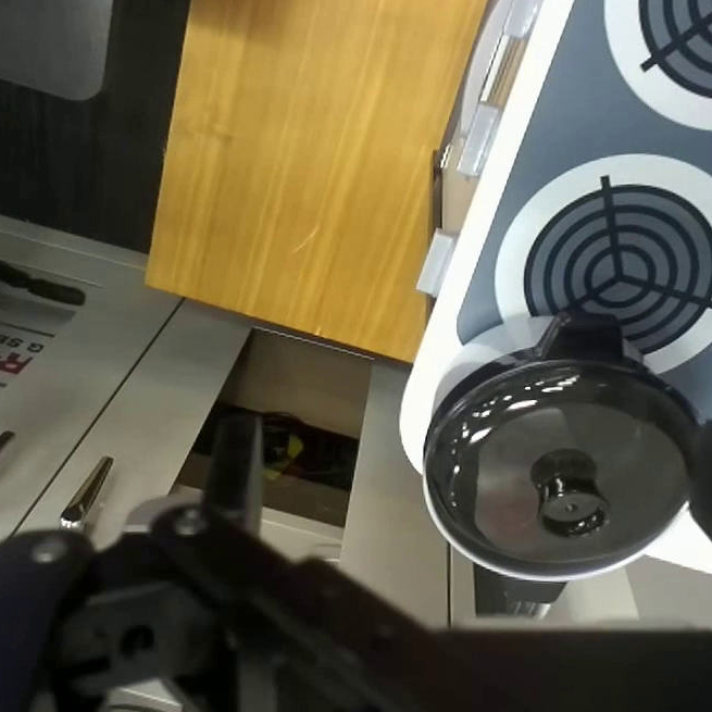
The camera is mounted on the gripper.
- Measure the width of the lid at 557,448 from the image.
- 12.0 centimeters
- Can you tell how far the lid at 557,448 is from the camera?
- 33.7 centimeters
